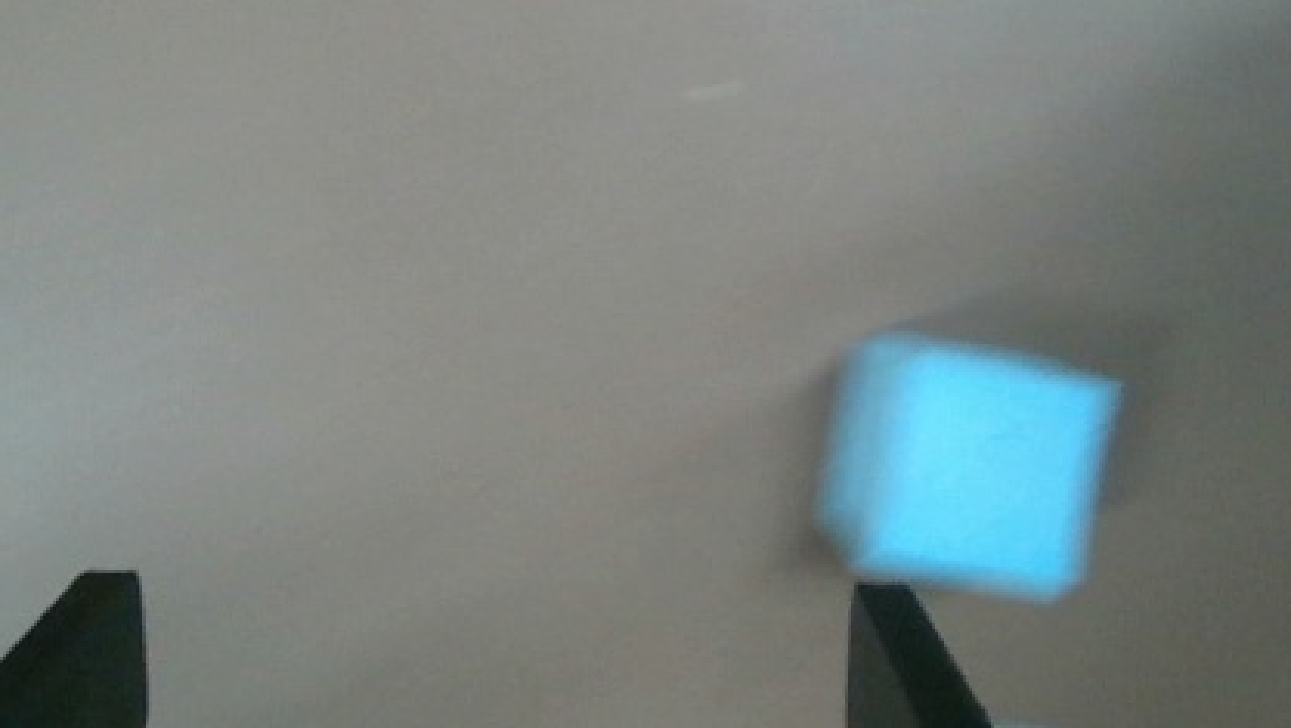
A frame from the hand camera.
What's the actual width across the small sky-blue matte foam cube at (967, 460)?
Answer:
Best guess: 82 millimetres.
